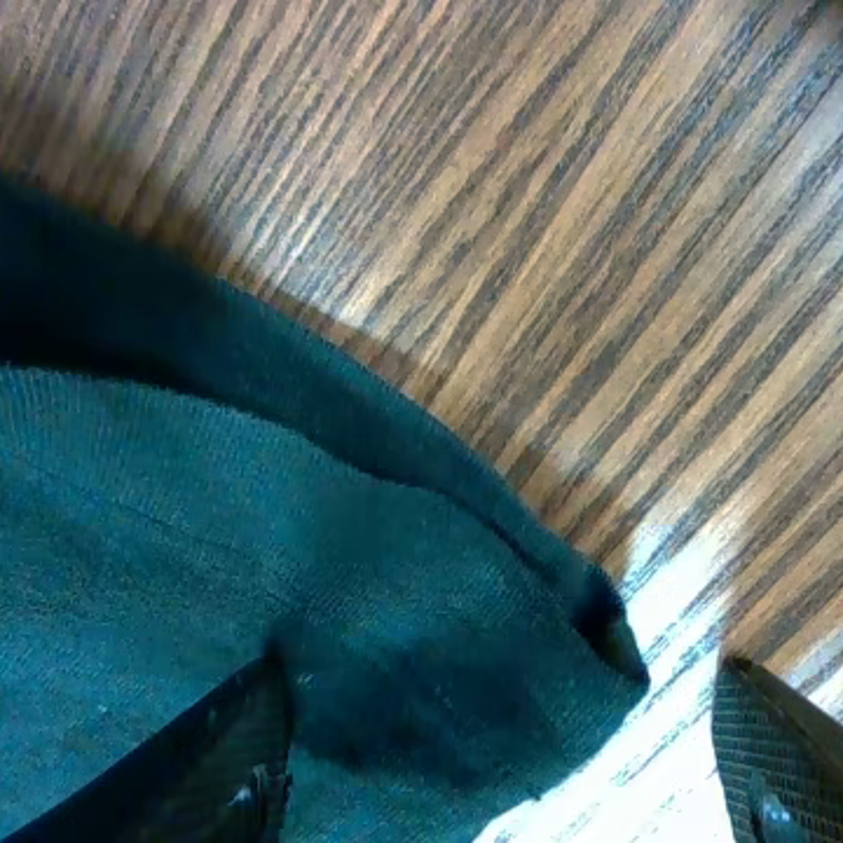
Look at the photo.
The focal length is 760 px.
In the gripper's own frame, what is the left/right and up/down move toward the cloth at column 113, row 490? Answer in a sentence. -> Centering the claw on the cloth at column 113, row 490 means moving it 4.3 cm to the left and 3.1 cm up.
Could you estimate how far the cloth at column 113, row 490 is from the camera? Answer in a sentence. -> The depth of the cloth at column 113, row 490 is 8.0 cm.
